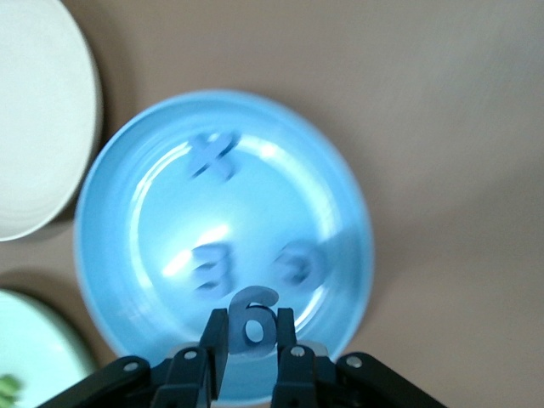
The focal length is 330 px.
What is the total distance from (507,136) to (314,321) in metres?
0.161

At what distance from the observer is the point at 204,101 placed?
20.0cm

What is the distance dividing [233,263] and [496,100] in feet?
0.626

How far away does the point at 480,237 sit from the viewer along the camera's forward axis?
0.196 m

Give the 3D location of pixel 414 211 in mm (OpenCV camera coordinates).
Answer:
(87, 4, 204)

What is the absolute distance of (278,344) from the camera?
0.413ft

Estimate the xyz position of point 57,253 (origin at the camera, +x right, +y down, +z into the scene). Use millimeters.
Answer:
(-180, 40, 270)

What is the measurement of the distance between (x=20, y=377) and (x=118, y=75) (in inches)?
10.90

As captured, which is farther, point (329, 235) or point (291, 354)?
point (329, 235)

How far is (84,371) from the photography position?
0.262m

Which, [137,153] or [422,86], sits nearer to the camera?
[422,86]

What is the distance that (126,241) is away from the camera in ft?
0.798

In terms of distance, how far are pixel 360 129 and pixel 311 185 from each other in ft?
0.156

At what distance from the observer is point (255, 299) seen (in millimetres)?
139

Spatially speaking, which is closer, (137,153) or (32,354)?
(137,153)

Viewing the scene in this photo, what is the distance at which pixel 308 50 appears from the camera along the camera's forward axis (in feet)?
0.698

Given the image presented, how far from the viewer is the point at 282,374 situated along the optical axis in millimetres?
102

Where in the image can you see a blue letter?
(253, 319)
